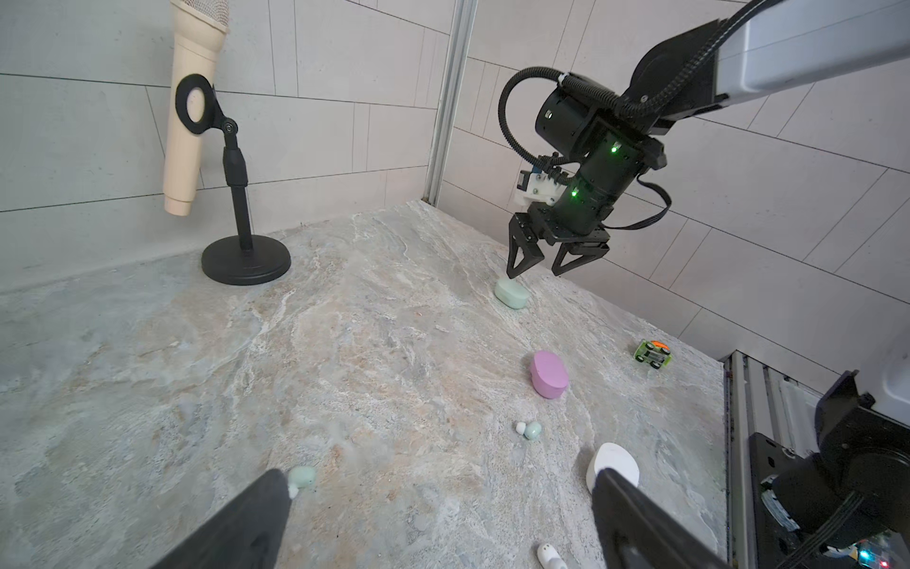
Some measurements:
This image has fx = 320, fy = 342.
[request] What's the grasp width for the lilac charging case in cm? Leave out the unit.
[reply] 4.5
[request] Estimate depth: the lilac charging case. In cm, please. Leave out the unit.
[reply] 39.9
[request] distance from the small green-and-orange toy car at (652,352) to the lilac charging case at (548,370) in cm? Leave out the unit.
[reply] 20.8
